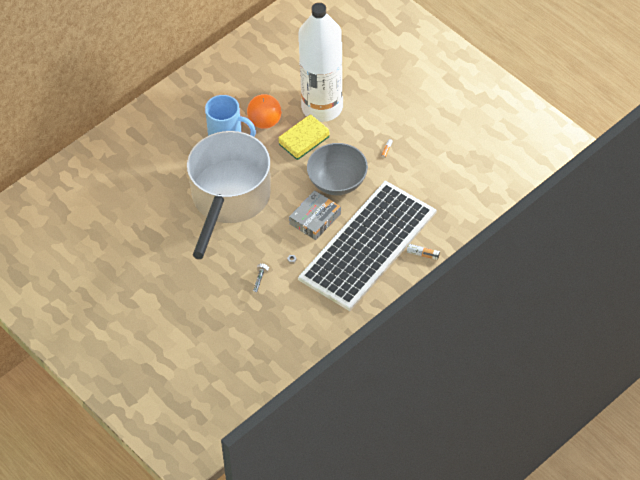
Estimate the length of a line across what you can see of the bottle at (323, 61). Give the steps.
Actual size ~ 8.5 cm
Edge pixels: (300, 62), (341, 61)
Size in pixels = sqrt((341 - 300)**2 + (62 - 61)**2) = 41 px
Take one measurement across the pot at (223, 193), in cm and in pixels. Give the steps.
Actual size ~ 16.0 cm
Edge pixels: (192, 196), (270, 191)
Size in pixels = sqrt((270 - 192)**2 + (196 - 191)**2) = 78 px
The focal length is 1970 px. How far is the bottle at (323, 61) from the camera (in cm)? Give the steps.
Depth = focal length * actual size / size in pixels = 1970 * 8.5 / 41 = 408.4 cm
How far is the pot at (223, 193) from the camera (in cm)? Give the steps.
Depth = focal length * actual size / size in pixels = 1970 * 16.0 / 78 = 404.1 cm
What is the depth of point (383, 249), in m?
3.987
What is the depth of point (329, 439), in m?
3.518
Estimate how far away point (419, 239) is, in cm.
402.0
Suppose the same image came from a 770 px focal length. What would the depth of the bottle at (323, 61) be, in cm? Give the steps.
Depth = focal length * actual size / size in pixels = 770 * 8.5 / 41 = 159.6 cm
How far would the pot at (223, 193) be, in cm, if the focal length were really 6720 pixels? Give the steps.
Depth = focal length * actual size / size in pixels = 6720 * 16.0 / 78 = 1378.5 cm
